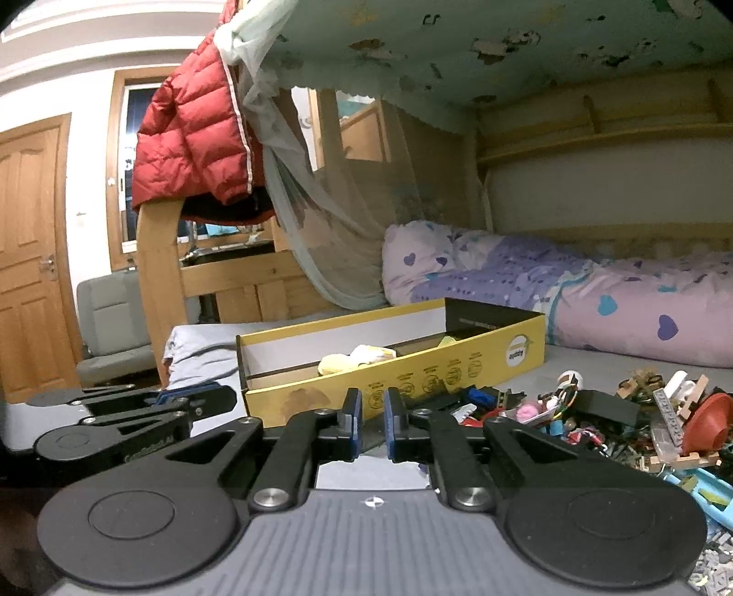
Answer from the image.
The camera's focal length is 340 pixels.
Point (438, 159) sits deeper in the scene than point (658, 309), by 36 inches.
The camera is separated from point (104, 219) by 72 inches.
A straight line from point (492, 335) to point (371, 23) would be 34 inches long.
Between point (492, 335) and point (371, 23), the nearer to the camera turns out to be point (492, 335).
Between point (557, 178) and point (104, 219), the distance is 111 inches.
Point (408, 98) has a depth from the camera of 47 inches.
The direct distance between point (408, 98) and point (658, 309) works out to 47 inches.
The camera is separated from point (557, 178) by 51 inches.
